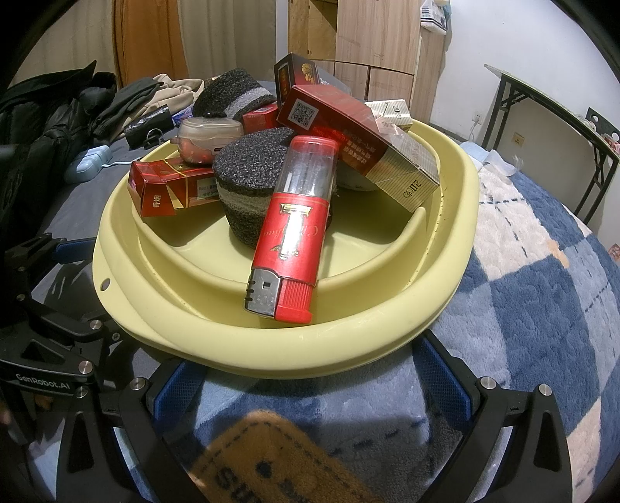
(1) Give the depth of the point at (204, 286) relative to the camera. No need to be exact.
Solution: I'd estimate 4 inches.
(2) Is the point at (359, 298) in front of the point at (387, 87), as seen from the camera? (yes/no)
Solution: Yes.
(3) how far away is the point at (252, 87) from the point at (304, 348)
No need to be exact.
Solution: Roughly 7 inches in a straight line.
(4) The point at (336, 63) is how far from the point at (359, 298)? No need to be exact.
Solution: Approximately 79 inches.
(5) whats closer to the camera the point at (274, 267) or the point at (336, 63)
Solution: The point at (274, 267) is closer to the camera.
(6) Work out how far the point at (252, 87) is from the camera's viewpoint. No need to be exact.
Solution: 6 inches, roughly.
